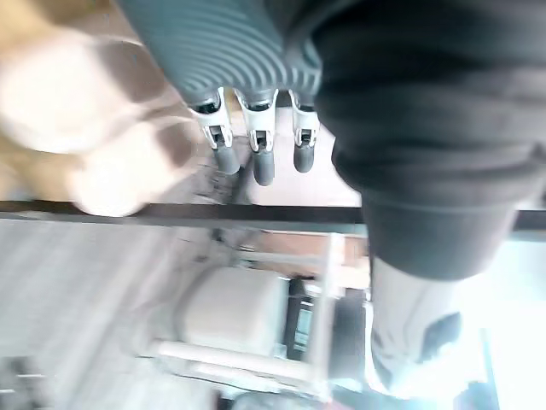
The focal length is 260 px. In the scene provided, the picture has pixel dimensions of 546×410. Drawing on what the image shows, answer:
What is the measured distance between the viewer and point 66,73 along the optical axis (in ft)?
0.70

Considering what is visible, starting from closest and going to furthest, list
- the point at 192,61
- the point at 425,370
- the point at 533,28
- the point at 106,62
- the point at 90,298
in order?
the point at 533,28
the point at 192,61
the point at 425,370
the point at 106,62
the point at 90,298

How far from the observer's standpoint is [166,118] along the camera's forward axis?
0.32 meters

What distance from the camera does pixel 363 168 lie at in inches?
2.50

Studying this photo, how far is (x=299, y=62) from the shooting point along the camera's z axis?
0.06 meters

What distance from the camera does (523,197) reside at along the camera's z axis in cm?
6.3

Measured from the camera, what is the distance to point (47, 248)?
0.60 metres

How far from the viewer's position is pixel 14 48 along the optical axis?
0.18 m

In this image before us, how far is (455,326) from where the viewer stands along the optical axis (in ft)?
0.29

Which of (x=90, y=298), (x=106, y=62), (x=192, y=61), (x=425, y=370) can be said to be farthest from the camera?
(x=90, y=298)

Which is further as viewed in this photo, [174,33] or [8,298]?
[8,298]

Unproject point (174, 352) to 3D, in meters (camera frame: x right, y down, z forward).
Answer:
(-0.397, 0.522, 0.939)

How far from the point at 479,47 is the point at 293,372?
3.146 feet

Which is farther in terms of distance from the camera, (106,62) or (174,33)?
(106,62)

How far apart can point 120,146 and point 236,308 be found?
2.975 ft

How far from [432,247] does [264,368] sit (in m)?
0.94

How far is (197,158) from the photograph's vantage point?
0.34 meters

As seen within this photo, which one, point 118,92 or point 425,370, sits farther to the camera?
point 118,92

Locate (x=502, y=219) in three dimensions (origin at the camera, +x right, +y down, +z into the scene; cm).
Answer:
(5.6, 0.3, 6.6)

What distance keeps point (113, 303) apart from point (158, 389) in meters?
0.47

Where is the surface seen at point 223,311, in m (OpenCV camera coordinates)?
(-0.243, 0.413, 1.047)

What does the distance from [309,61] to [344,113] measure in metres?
0.02

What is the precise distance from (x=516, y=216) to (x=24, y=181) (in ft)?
1.83
